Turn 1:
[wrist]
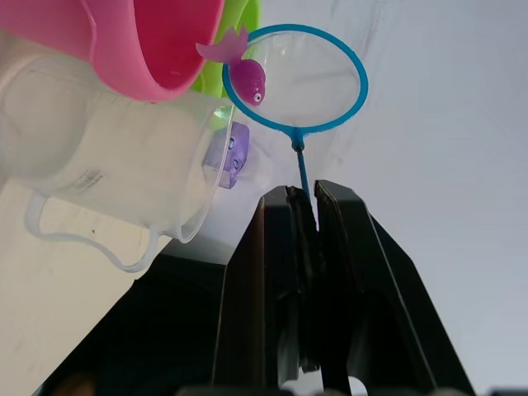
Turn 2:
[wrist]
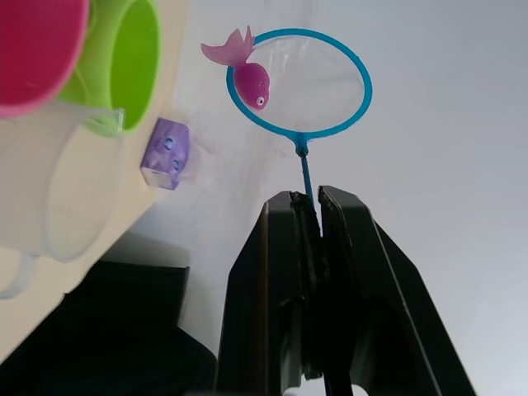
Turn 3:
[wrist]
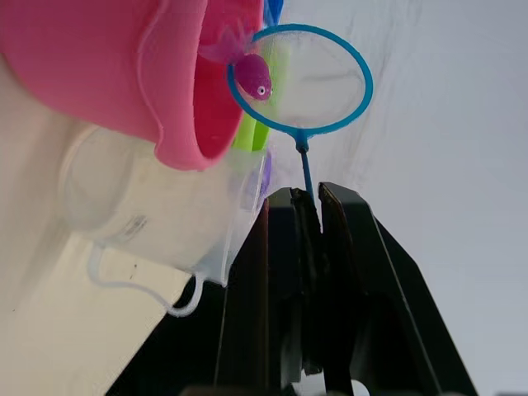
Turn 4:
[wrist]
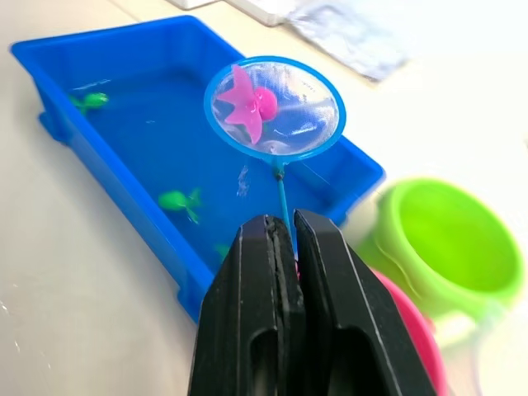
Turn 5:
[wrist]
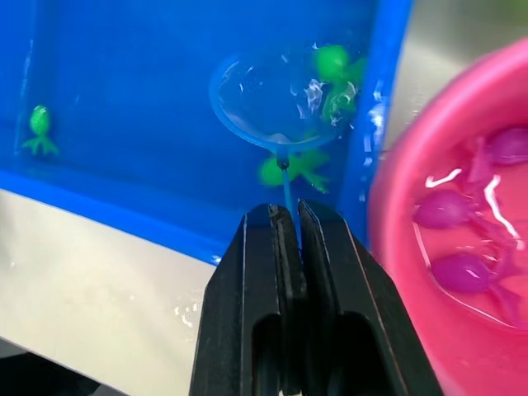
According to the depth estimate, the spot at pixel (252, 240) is 6.9 centimetres from the camera.
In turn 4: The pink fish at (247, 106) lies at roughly 17.5 centimetres from the camera.
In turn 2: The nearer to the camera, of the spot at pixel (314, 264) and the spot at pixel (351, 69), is the spot at pixel (314, 264).
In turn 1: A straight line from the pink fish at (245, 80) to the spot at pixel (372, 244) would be 12.2 centimetres long.
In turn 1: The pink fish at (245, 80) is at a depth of 16.1 centimetres.
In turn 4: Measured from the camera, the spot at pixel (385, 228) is 25.0 centimetres away.
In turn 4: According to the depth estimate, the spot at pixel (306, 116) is 18.0 centimetres from the camera.
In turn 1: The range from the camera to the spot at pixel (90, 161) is 18.6 centimetres.
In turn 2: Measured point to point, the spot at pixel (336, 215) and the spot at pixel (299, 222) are 0.9 centimetres apart.
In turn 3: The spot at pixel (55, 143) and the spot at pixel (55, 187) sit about 2.5 centimetres from each other.
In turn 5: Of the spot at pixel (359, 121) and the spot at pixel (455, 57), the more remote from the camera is the spot at pixel (455, 57).
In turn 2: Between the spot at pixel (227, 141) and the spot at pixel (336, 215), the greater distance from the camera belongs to the spot at pixel (227, 141).
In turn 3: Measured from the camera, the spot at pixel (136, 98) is 12.0 centimetres away.
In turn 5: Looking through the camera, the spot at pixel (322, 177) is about 16.0 centimetres away.
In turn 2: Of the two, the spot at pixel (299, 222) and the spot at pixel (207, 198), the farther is the spot at pixel (207, 198).
